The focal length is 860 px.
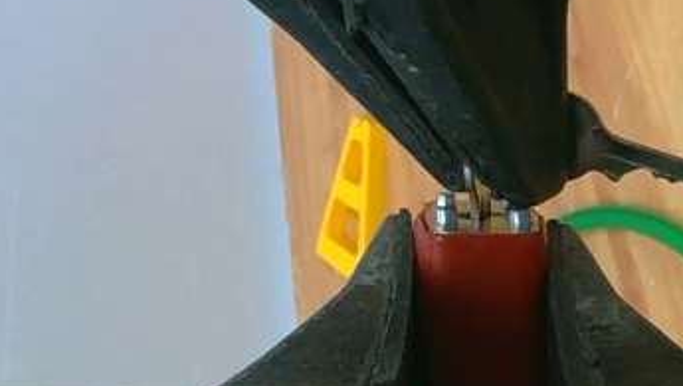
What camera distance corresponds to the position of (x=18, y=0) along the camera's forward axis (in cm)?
86.8

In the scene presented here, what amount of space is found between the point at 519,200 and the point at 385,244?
0.02 metres

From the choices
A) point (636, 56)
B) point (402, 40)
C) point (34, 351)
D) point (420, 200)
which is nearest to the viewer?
point (402, 40)

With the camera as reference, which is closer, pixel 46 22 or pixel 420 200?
pixel 420 200

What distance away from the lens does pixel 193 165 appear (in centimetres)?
86.8

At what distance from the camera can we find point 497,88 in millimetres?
107

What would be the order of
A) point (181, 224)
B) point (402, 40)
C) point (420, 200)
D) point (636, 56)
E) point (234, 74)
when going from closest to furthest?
point (402, 40)
point (636, 56)
point (420, 200)
point (181, 224)
point (234, 74)

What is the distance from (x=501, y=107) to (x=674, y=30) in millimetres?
324

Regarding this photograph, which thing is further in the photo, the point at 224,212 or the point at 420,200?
the point at 224,212

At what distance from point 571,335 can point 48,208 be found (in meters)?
0.76

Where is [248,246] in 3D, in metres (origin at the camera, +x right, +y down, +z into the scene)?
(-0.085, 0.050, 0.854)

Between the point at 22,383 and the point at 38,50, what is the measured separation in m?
0.31

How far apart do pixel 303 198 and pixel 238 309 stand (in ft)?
0.38

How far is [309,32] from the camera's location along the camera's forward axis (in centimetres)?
10.7

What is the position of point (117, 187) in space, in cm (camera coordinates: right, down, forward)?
(-19.9, -0.7, 83.2)

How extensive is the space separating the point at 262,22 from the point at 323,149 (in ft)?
0.80

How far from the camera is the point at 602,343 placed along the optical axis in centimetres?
9.0

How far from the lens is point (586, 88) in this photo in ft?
1.48

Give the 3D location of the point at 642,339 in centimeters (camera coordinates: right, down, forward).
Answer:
(3.3, 1.6, 9.1)

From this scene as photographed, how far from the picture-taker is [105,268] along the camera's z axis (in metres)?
0.80

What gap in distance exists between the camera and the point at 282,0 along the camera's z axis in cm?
10.4

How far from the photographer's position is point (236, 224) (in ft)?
2.82

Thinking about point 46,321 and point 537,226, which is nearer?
point 537,226
